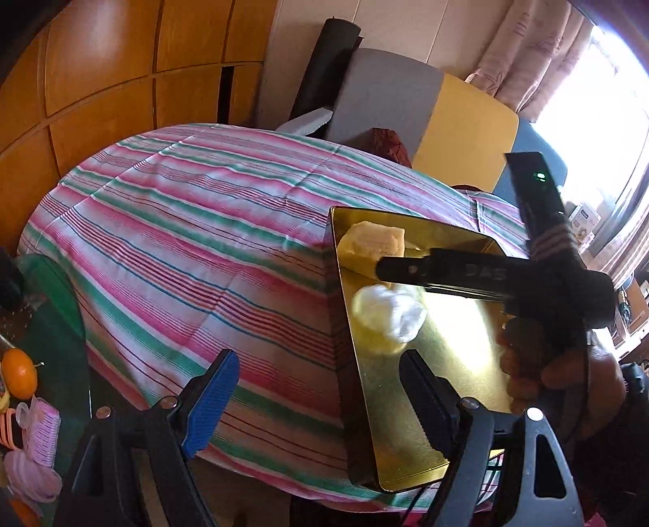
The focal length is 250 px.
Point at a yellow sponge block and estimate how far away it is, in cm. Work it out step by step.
Pixel: (371, 239)
Edges: (365, 277), (376, 223)
Apparent size = sqrt((376 - 365)^2 + (277 - 223)^2) = 55 px
Real size: about 6.2 cm
Distance from the camera = focal length * real size / apparent size = 250 * 6.2 / 55 = 28.2 cm
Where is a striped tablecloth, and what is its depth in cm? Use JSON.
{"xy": [195, 227], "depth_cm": 28.1}
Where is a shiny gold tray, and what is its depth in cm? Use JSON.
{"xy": [458, 377], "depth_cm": 22.1}
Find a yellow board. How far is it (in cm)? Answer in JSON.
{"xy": [467, 134], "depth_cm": 74.1}
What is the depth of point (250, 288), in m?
0.241
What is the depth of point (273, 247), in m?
0.284
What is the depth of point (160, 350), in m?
0.177
